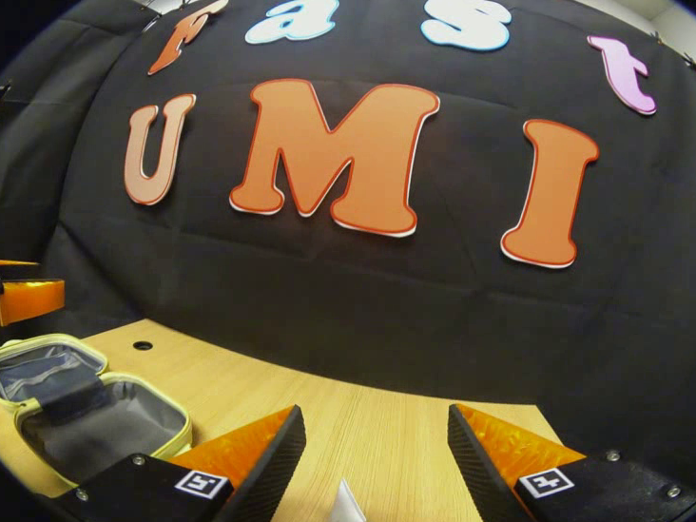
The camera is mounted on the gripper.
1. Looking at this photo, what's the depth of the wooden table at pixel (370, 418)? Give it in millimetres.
497 millimeters
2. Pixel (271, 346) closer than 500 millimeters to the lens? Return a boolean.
false
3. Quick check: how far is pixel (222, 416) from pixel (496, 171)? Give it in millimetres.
671 millimeters
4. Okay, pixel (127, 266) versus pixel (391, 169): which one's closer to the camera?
pixel (391, 169)
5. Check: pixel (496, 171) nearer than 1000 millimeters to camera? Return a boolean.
true
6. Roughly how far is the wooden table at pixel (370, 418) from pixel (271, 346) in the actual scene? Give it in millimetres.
274 millimeters
